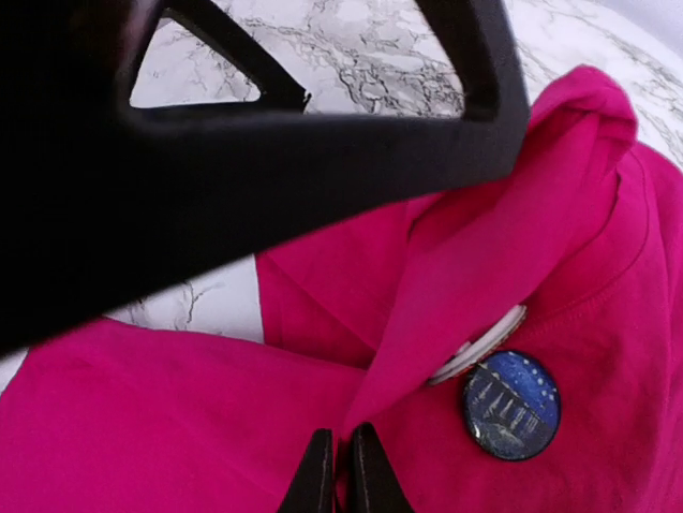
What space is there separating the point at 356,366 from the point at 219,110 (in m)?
0.12

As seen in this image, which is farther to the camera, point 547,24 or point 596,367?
point 547,24

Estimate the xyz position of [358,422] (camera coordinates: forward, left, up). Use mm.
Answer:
(98, -5, -47)

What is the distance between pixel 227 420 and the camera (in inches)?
5.27

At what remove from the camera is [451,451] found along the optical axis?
0.12 m

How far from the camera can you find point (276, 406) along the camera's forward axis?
0.438 ft

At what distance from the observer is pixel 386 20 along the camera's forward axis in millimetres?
265

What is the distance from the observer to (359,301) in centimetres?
16.6

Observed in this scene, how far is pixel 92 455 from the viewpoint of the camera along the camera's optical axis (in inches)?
5.88

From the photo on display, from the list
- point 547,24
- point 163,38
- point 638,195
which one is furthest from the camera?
point 163,38

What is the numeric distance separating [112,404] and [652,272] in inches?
10.75

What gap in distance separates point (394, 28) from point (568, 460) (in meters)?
0.31

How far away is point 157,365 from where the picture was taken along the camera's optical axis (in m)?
0.14

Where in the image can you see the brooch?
[513,405]

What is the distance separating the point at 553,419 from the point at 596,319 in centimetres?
4.4

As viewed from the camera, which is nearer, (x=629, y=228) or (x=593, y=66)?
(x=629, y=228)

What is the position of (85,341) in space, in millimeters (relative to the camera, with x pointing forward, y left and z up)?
(158, 134, -45)

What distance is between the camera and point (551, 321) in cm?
13.4
